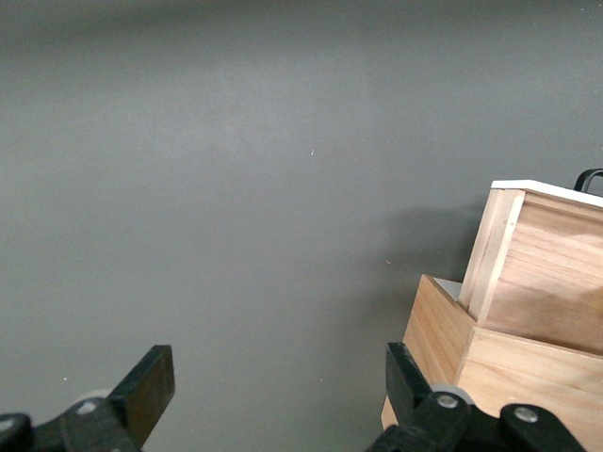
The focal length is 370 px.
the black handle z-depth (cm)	39.0
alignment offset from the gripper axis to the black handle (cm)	31.7 to the right and 10.2 up
